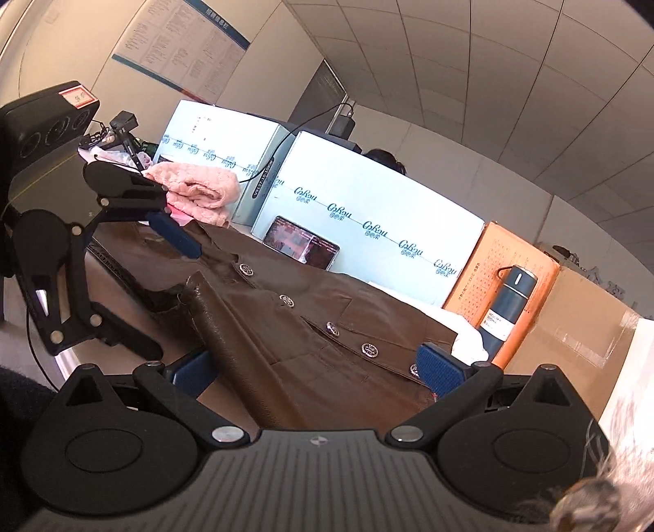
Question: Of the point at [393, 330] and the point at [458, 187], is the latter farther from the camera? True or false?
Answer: True

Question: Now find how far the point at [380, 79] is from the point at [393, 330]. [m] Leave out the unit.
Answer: 3.827

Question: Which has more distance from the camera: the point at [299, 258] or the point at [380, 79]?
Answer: point at [380, 79]

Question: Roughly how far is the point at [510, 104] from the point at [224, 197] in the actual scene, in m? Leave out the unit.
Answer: 3.035

